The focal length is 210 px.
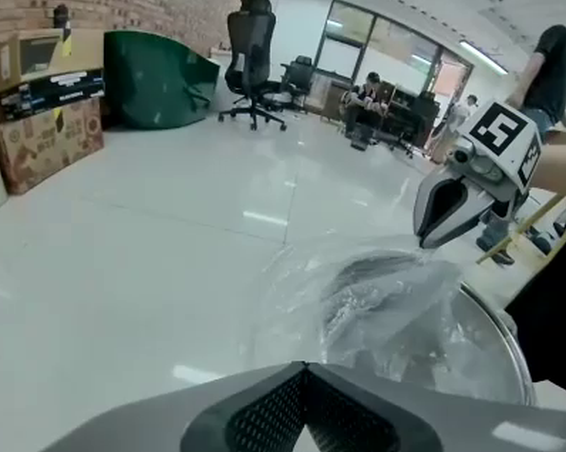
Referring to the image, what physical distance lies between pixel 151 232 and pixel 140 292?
0.23 metres

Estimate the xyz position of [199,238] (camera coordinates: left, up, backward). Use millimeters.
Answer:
(252, -32, -633)

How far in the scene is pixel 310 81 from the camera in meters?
4.00

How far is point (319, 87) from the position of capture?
13.699ft

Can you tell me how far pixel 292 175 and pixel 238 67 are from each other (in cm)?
132.5

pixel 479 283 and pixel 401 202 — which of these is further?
pixel 401 202

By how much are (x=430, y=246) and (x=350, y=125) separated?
9.221ft

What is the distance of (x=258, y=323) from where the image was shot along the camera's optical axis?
1.446ft

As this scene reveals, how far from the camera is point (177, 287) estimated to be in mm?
475

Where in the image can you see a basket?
[509,337]

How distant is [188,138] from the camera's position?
142.5 centimetres

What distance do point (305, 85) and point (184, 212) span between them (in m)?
4.42

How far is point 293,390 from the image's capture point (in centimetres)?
8.4

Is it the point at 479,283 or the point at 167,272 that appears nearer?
the point at 167,272

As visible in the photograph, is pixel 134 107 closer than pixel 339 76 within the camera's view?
Yes

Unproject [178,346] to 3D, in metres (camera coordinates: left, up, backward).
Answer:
(0.213, -0.230, -0.362)

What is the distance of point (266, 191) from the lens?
0.97m

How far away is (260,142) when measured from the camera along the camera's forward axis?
1630 mm
